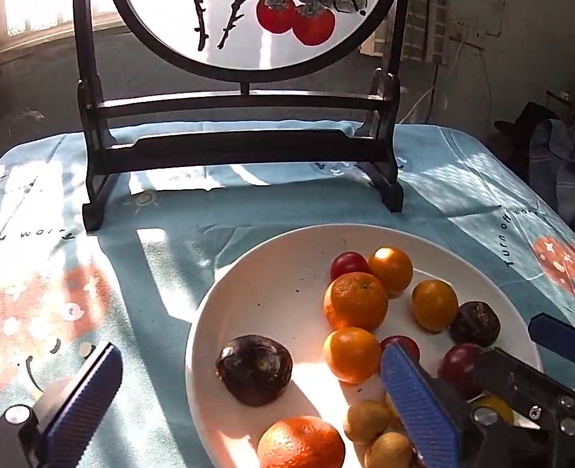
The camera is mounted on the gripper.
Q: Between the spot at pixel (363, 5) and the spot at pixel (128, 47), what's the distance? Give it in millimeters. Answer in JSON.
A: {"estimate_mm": 758}
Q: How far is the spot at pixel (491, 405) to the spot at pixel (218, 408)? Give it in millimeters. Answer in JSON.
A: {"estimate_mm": 170}
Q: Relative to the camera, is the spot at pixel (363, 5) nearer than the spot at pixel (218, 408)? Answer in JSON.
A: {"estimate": false}
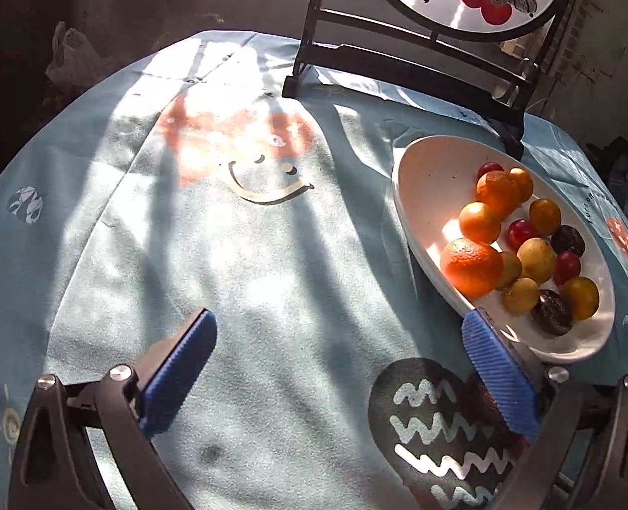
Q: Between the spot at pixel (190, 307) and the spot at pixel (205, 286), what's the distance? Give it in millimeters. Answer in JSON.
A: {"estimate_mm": 17}
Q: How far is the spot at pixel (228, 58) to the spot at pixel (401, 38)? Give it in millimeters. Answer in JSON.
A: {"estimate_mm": 261}
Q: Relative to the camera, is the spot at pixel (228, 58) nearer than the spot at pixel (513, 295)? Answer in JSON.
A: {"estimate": false}
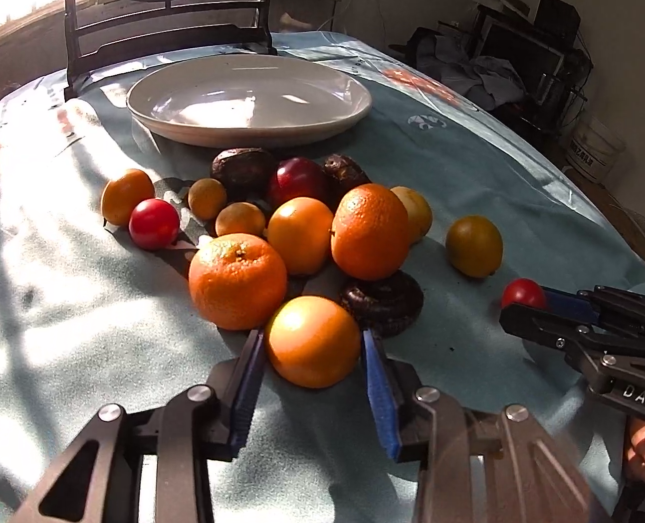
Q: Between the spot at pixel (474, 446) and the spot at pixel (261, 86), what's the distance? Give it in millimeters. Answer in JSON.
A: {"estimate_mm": 393}
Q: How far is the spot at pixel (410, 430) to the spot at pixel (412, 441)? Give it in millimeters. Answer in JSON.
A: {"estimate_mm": 4}
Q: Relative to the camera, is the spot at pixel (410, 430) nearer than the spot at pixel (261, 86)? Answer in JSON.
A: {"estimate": true}
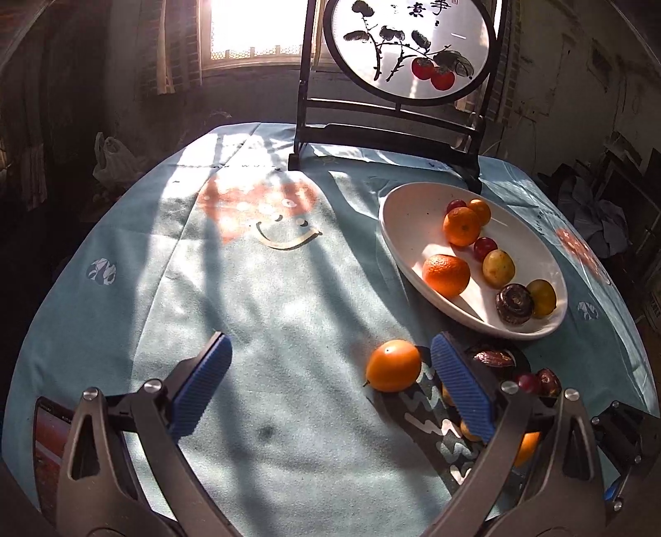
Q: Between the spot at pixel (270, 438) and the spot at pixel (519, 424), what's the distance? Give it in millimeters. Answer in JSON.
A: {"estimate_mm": 141}
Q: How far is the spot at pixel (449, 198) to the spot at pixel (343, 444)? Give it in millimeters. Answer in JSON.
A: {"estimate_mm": 342}
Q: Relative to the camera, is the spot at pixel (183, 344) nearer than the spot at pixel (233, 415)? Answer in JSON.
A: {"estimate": false}
